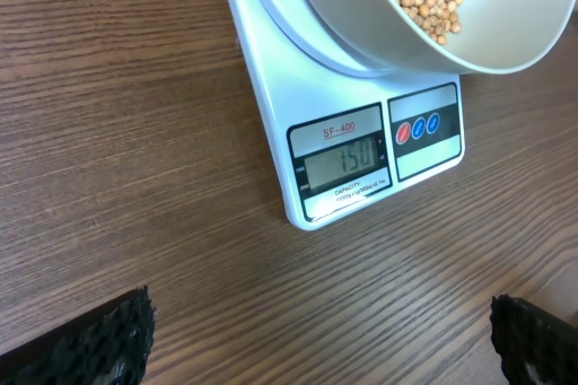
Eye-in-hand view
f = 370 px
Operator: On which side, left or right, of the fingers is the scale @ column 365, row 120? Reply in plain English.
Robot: With the gripper as reference, the scale @ column 365, row 120 sits to the right.
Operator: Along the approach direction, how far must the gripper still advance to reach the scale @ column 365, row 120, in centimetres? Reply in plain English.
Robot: For the fingertips to be even with the scale @ column 365, row 120, the arm must advance 14.2 cm.
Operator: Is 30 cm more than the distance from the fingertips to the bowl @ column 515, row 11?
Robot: yes
